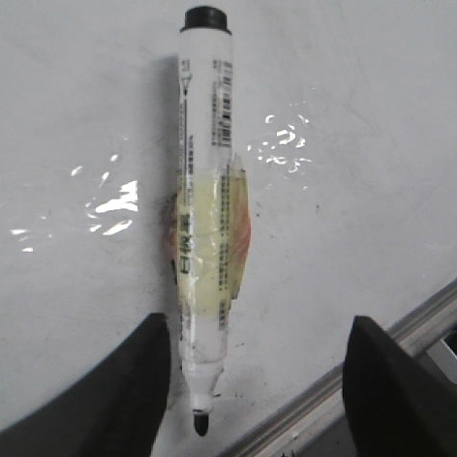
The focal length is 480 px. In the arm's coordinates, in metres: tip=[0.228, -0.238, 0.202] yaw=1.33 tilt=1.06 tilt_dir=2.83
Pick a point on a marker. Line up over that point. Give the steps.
Marker: at (205, 194)
Spot straight below the gripper: (232, 424)
Error right in the picture ≈ -0.017 m
Error up in the picture ≈ 0.044 m
Picture right, in the arm's axes = (cos(yaw), sin(yaw)) = (cos(1.33), sin(1.33)) = (0.238, 0.971)
Picture up, in the arm's axes = (-sin(yaw), cos(yaw)) = (-0.971, 0.238)
Move = error right · picture right + error up · picture up = -0.017 · (0.238, 0.971) + 0.044 · (-0.971, 0.238) = (-0.047, -0.006) m
Goal = tip + move = (0.228, -0.238) + (-0.047, -0.006) = (0.181, -0.244) m
Length of the move = √((-0.047)² + (-0.006)²) = 0.047 m
Already lined up (within 0.02 m)? 0.047 ≥ 0.02, so no
